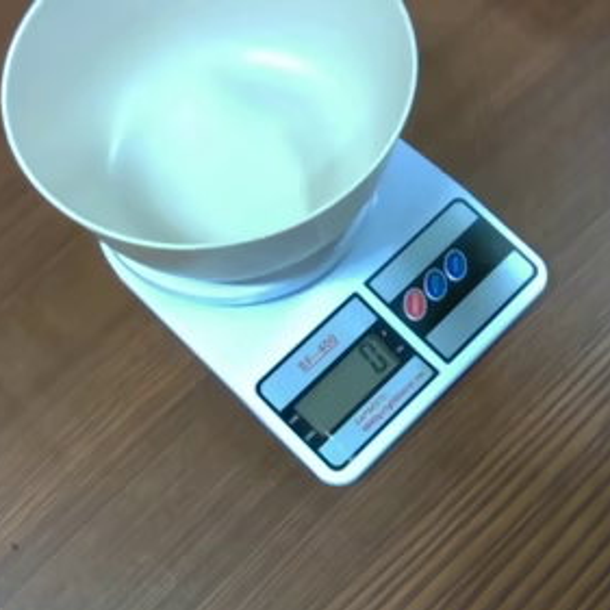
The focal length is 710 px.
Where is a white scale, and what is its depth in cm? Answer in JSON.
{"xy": [341, 344], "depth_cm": 32.8}
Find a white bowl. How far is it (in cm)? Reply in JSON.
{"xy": [207, 111], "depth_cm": 34.4}
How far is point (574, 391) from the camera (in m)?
0.340
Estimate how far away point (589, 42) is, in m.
0.403
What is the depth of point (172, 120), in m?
0.342
